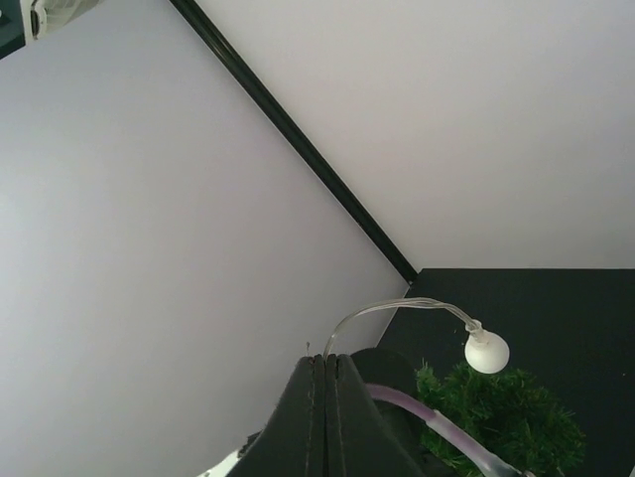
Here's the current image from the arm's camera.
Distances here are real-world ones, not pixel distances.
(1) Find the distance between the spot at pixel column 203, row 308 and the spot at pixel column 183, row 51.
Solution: Roughly 53.3 cm in a straight line.
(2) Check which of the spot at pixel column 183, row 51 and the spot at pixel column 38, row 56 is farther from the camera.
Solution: The spot at pixel column 183, row 51 is the farther one.
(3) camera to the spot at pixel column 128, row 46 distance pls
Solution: Close to 74.0 cm.
